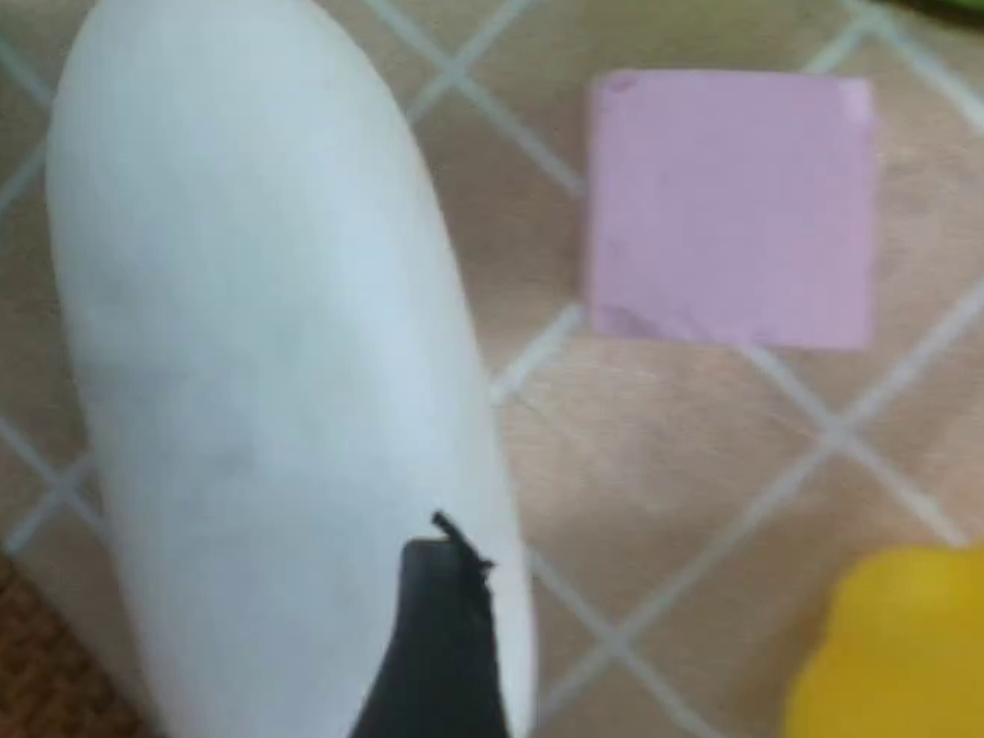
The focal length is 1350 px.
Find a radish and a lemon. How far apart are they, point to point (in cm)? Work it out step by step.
Radish: pixel (257, 344), depth ≈ 16.7 cm
Lemon: pixel (962, 689), depth ≈ 16.1 cm
Gap across the image ≈ 9.3 cm
Depth gap = 16.7 - 16.1 = 0.6 cm
Total distance = √(gap across the image² + depth gap²) = √(9.3² + 0.6²) = 9.3 cm
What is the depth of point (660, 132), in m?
0.18
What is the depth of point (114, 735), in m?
0.22
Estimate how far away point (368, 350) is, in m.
0.17
